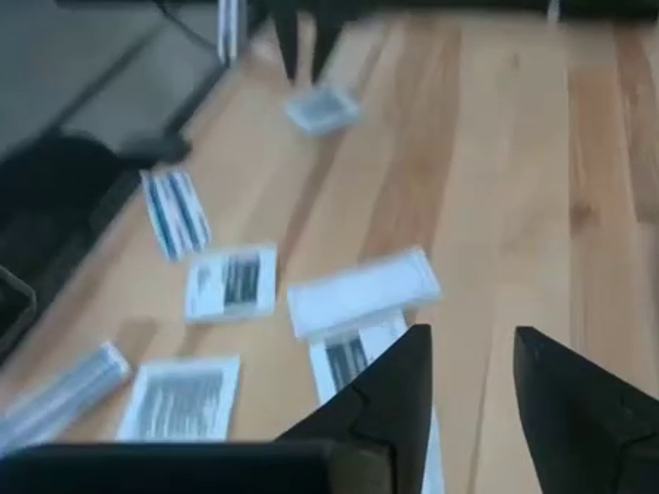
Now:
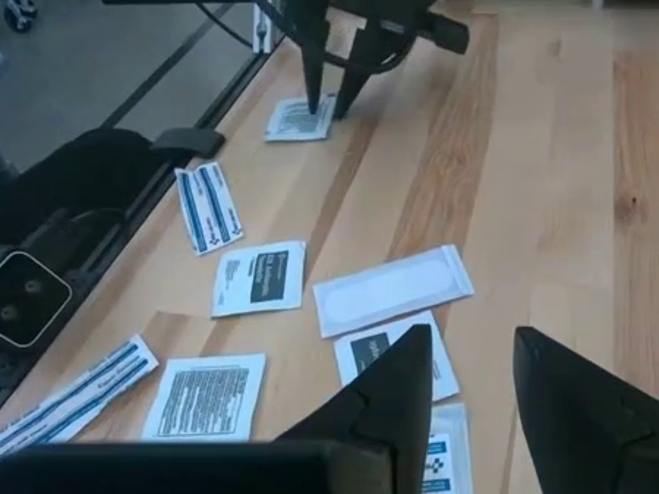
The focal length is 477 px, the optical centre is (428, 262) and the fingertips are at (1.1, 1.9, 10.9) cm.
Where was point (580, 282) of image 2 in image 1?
[540, 282]
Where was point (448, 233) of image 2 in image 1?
[416, 238]
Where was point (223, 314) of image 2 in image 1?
[196, 319]
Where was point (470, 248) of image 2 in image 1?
[438, 252]
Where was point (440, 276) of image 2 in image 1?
[408, 278]
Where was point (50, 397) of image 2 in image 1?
[17, 404]
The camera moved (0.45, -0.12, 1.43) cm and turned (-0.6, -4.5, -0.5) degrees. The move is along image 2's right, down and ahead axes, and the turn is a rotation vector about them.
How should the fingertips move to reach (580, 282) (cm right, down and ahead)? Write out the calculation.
Match in image 1: (540, 282)
Lens distortion: small
With the camera's turn undone = (540, 282) rotated by (0.6, 4.5, 0.5) degrees = (580, 279)
Disparity in y = 279 - 282 = -3 px, too small to triangulate
Estimated depth ~ 26.7 cm
Right of the camera = (x - centre x) * depth / focal length = (580 - 428) * 26.7 / 477 = 8.5 cm
Down from the camera = (y - centre y) * depth / focal length = (282 - 262) * 26.7 / 477 = 1.1 cm
Offset = (right, down, depth) - fingertips = (8.5, 1.1, 26.7) - (1.1, 1.9, 10.9) = (7.4, -0.8, 15.8) cm
If I closed now, would that point be between the fingertips? no
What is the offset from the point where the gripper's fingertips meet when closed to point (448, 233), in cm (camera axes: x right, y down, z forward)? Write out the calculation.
Match in image 1: (416, 238)
Lens distortion: small
With the camera's turn undone = (416, 238) rotated by (0.6, 4.5, 0.5) degrees = (454, 233)
Disparity in x = 454 - 448 = 6 px, too small to triangulate
Estimated depth ~ 29.9 cm
Right of the camera = (x - centre x) * depth / focal length = (448 - 428) * 29.9 / 477 = 1.3 cm
Down from the camera = (y - centre y) * depth / focal length = (233 - 262) * 29.9 / 477 = -1.8 cm
Offset = (right, down, depth) - fingertips = (1.3, -1.8, 29.9) - (1.1, 1.9, 10.9) = (0.2, -3.7, 19.0) cm
If I closed now, would that point be between the fingertips? no
